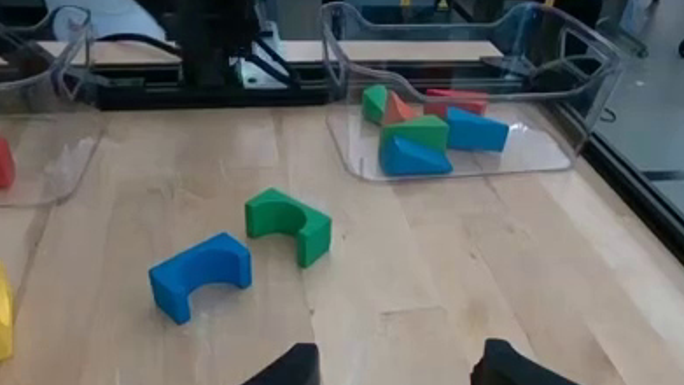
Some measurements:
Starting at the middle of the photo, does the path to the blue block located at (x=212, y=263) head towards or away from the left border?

towards

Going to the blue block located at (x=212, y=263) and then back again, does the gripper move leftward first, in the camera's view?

yes

